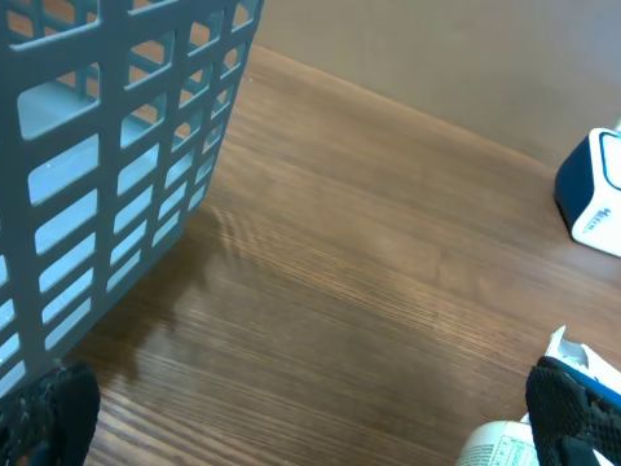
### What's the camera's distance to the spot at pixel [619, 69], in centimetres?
Roughly 49.5 centimetres.

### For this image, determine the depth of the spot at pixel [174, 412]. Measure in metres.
Looks like 0.217 metres.

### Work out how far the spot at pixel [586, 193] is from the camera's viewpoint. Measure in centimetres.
Around 43.8 centimetres.

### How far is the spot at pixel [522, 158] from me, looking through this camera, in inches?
The depth is 22.3 inches.

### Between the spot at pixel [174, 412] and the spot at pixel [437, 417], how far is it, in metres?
They're about 0.157 metres apart.

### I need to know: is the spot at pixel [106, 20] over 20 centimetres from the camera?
no

